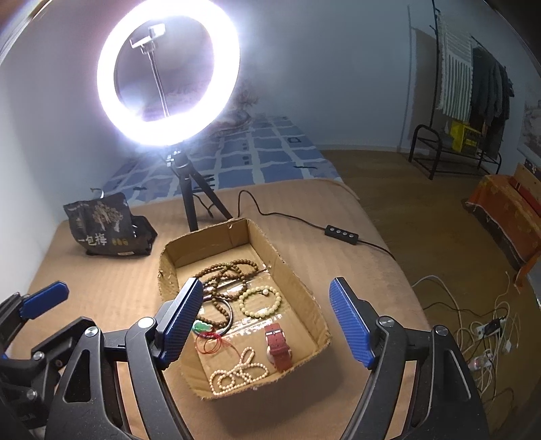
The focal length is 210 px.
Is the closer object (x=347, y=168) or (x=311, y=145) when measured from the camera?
(x=311, y=145)

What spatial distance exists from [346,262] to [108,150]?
44.51 inches

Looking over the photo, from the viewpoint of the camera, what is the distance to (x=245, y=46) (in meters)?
1.048

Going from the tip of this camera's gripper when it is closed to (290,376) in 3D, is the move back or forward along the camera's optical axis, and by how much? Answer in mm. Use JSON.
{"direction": "forward", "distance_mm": 87}

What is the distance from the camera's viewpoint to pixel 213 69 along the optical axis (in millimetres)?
215

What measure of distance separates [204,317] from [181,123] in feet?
0.971

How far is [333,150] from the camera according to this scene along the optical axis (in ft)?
5.285

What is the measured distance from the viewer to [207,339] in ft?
0.836

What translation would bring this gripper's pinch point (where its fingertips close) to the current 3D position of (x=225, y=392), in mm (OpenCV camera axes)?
(-51, 167, 61)

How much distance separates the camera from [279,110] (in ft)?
4.594

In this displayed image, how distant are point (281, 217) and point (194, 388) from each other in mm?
371

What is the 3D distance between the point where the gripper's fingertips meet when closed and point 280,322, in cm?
17.7

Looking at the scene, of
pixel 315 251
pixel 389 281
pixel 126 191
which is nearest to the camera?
pixel 389 281

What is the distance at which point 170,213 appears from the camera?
1.649 feet

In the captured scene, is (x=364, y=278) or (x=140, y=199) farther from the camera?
(x=140, y=199)

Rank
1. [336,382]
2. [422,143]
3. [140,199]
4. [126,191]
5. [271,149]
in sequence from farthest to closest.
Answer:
[422,143], [271,149], [126,191], [140,199], [336,382]

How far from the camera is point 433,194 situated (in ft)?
3.575

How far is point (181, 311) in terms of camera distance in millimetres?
85

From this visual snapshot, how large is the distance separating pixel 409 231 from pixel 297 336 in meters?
0.900

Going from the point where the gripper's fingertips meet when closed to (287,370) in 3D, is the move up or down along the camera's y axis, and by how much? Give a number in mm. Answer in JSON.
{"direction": "down", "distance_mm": 114}

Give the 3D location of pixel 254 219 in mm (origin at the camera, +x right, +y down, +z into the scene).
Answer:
(-27, -13, 464)

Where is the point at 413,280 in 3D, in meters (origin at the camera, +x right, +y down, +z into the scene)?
(0.578, 0.216, 0.648)

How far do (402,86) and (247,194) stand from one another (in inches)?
71.72

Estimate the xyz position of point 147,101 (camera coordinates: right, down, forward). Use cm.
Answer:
(-19.0, -19.7, 25.0)

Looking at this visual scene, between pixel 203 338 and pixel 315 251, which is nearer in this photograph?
pixel 203 338

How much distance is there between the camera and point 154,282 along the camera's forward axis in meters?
0.341

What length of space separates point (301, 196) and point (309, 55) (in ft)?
4.335
